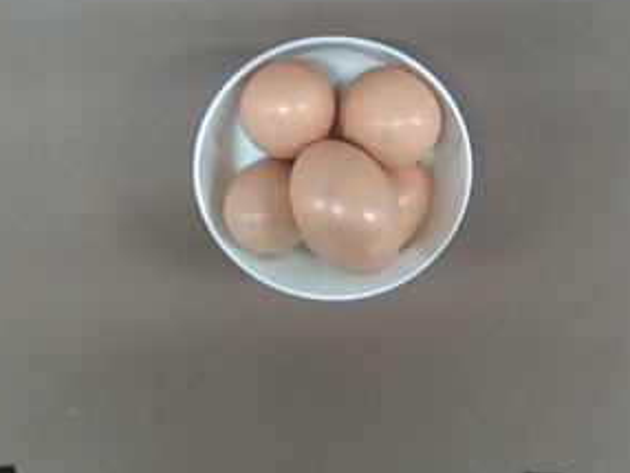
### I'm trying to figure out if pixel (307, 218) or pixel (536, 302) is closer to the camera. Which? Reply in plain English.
Pixel (307, 218).

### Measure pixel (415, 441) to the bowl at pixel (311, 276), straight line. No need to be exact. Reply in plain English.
Around 5 inches.

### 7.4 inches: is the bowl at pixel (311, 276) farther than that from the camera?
Yes

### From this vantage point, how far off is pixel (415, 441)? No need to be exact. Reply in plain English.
It's roughly 18 inches from the lens.

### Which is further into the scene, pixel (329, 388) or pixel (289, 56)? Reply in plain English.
Pixel (329, 388) is more distant.

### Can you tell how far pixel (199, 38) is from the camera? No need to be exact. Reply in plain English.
About 15 inches from the camera.

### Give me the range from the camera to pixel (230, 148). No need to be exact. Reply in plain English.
15 inches from the camera.

